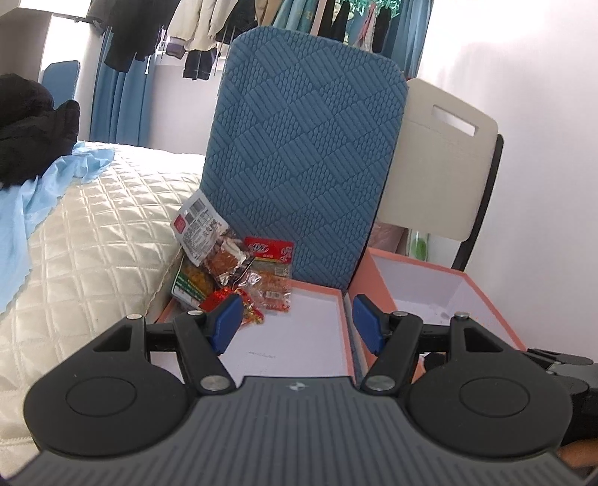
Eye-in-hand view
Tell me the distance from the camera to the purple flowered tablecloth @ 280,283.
I can't spot any purple flowered tablecloth.
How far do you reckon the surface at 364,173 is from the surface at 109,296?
Somewhere around 48 centimetres.
